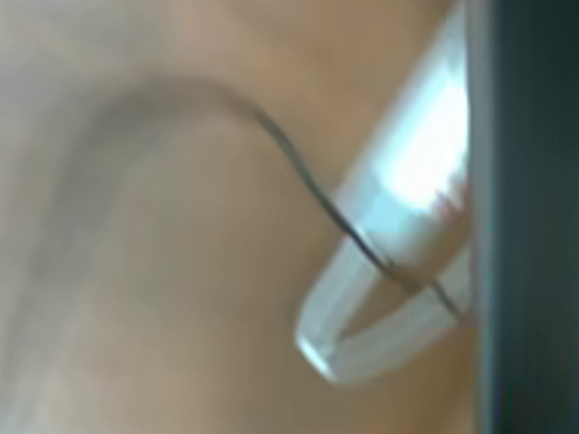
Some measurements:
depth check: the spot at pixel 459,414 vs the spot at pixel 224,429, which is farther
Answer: The spot at pixel 459,414.
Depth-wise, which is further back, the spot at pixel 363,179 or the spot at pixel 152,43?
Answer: The spot at pixel 363,179.
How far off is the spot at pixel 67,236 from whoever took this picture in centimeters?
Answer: 44.0 centimetres.
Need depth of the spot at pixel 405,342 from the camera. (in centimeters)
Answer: 75.8 centimetres.
